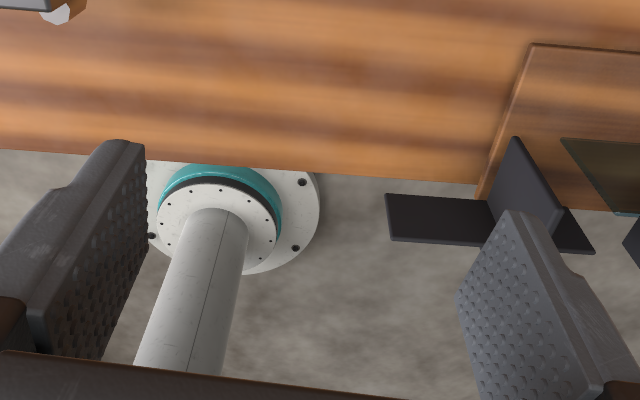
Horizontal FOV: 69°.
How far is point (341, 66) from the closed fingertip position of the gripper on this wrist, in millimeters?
188

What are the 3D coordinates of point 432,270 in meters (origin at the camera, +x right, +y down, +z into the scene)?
(0.365, 0.229, 1.504)

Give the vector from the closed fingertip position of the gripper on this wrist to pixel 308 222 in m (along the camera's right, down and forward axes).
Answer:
(-0.033, 0.056, 1.192)

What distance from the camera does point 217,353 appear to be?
2.971 feet

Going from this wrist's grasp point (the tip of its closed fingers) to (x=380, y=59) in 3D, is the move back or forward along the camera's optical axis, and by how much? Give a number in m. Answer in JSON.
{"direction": "forward", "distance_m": 0.159}

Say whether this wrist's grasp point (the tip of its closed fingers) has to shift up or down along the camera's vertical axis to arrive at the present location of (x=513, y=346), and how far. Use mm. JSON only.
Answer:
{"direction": "down", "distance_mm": 26}

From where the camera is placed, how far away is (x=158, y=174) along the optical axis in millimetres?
1227

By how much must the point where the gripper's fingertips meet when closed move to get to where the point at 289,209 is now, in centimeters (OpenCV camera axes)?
(-8.5, 1.8, 116.3)

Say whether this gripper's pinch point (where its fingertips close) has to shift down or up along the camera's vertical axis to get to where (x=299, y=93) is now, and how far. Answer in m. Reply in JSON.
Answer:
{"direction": "up", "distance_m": 0.079}

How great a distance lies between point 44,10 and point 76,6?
0.05 metres

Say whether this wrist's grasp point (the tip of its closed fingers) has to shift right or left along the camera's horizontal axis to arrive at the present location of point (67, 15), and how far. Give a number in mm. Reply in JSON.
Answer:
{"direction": "left", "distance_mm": 118}

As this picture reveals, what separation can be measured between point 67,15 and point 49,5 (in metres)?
0.04

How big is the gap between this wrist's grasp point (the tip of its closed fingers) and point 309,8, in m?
0.19

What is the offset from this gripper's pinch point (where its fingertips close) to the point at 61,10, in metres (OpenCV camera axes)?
(-0.120, -0.097, 0.086)

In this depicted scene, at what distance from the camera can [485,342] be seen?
0.400ft

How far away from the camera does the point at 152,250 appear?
4.818ft

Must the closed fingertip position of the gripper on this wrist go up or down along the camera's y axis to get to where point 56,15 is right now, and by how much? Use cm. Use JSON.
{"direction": "up", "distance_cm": 9.5}

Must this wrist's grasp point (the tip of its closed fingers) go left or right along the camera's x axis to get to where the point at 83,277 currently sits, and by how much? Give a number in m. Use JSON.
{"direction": "left", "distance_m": 0.045}

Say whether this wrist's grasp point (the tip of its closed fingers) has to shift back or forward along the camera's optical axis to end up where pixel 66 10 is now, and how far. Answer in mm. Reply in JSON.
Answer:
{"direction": "forward", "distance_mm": 85}
